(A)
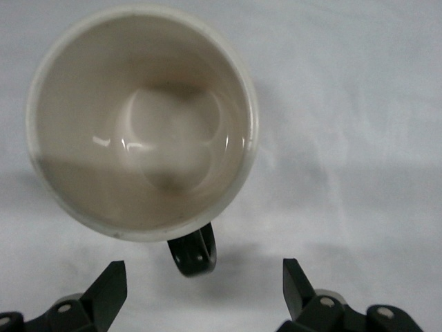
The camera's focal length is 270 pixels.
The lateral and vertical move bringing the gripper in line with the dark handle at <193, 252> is 0.3 cm left and 2.4 cm up.
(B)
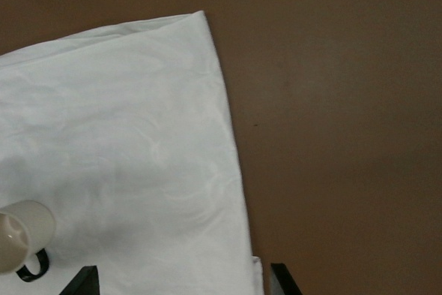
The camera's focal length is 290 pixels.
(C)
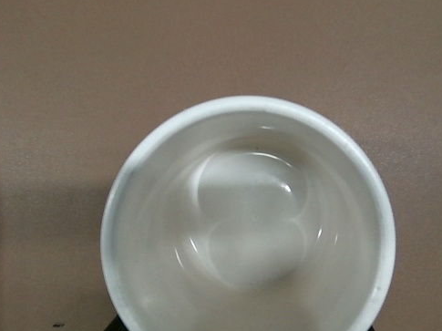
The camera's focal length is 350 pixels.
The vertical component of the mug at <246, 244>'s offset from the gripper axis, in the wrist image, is 2.3 cm up.
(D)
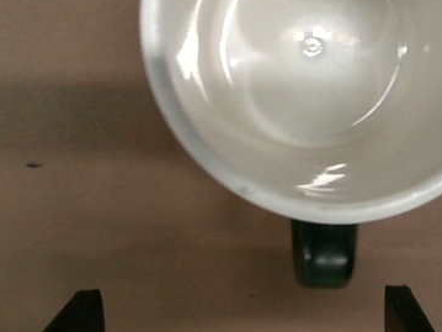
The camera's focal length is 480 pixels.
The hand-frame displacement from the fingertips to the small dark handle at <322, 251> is 2.5 cm right, 2.2 cm up and 1.4 cm back.
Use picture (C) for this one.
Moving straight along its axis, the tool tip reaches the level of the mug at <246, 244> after 2.7 cm.
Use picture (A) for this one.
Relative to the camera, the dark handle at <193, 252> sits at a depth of 12.6 cm.
